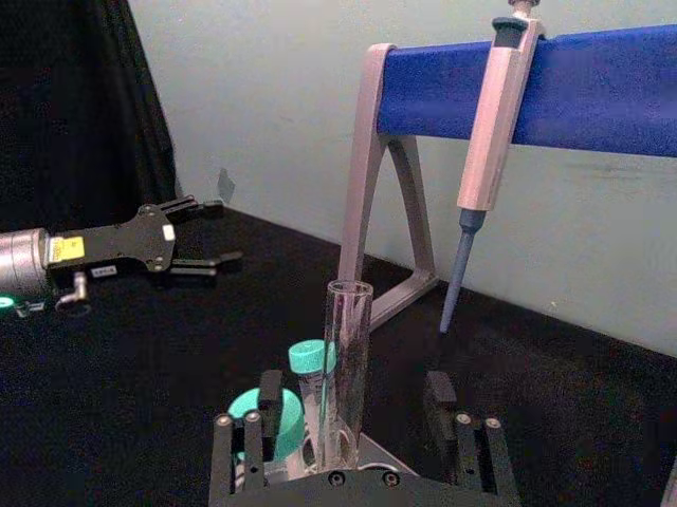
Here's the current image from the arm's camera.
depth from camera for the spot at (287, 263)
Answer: Its depth is about 60.1 centimetres.
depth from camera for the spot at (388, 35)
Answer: Its depth is about 46.1 centimetres.
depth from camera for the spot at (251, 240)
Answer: Its depth is about 69.1 centimetres.
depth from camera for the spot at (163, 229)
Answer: Its depth is about 36.9 centimetres.
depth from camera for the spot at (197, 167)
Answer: Its depth is about 90.1 centimetres.
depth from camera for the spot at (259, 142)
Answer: Its depth is about 70.8 centimetres.
